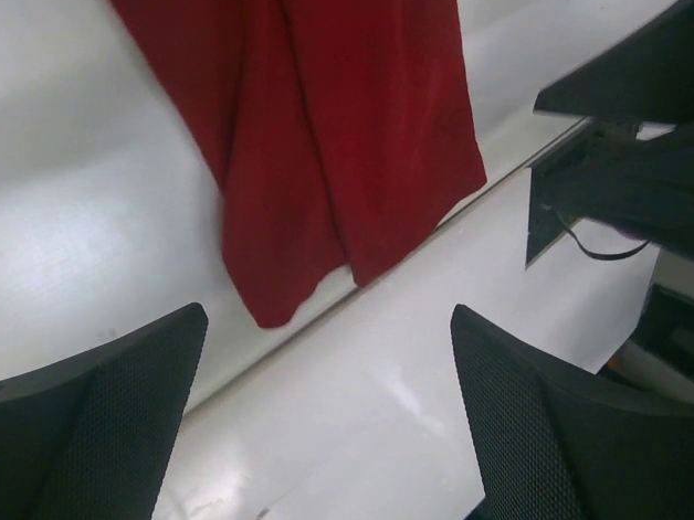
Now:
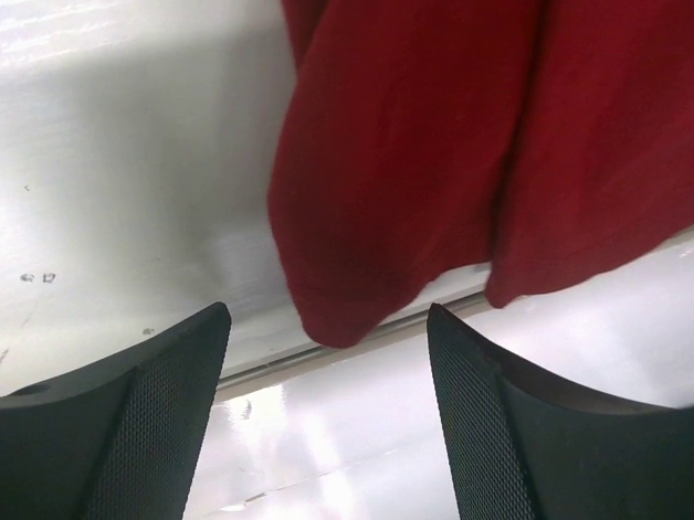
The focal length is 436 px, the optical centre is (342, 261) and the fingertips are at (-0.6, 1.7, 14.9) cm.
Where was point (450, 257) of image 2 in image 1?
[325, 264]
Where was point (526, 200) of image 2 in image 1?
[348, 223]
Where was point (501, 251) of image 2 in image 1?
[349, 253]
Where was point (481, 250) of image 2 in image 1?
[340, 257]
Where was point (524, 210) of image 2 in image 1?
[349, 228]
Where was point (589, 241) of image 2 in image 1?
[392, 235]
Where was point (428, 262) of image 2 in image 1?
[313, 268]
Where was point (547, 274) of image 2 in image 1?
[381, 260]
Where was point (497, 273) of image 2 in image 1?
[354, 267]
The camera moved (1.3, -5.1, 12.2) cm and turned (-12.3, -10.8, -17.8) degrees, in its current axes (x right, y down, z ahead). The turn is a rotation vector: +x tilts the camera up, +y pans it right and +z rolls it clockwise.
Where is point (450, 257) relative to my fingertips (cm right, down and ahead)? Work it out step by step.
In image 1: (325, 264)
Lens distortion: small
Corrected for the turn = (325, 264) rotated by (12.3, 10.8, 17.8) degrees = (422, 177)
Shift in y = 177 - 257 = -80 px
Pixels from centre = 177 - 261 = -84 px
Depth = (focal length · move down - pixels from centre · move ahead) / shift = (436 · (-5.1) - (-84) · 12.2) / (-80) = (-2223.6 - (-1024.8)) / (-80) = -1198.8 / (-80) = 15.0 cm
Right of the camera = (x - centre x) · depth / focal length = (450 - 342) · 15.0 / 436 = 3.7 cm
Down from the camera = (y - centre y) · depth / focal length = (257 - 261) · 15.0 / 436 = -0.1 cm
Offset = (right, down, depth) - fingertips = (3.7, -0.1, 15.0) - (-0.6, 1.7, 14.9) = (4.3, -1.8, 0.1) cm
If I closed now, would that point be between the fingertips? maybe
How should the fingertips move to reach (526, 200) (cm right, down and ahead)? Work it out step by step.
In image 1: (348, 223)
Lens distortion: small
Corrected for the turn = (348, 223) rotated by (12.3, 10.8, 17.8) degrees = (460, 142)
Shift in x = 460 - 526 = -66 px
Pixels from centre = 460 - 342 = 118 px
Depth = (focal length · move right - pixels from centre · move ahead) / shift = (436 · 1.3 - 118 · 12.2) / (-66) = (566.8 - 1439.6) / (-66) = -872.8 / (-66) = 13.2 cm
Right of the camera = (x - centre x) · depth / focal length = (526 - 342) · 13.2 / 436 = 5.6 cm
Down from the camera = (y - centre y) · depth / focal length = (200 - 261) · 13.2 / 436 = -1.8 cm
Offset = (right, down, depth) - fingertips = (5.6, -1.8, 13.2) - (-0.6, 1.7, 14.9) = (6.2, -3.5, -1.7) cm
If I closed now, would that point be between the fingertips? no
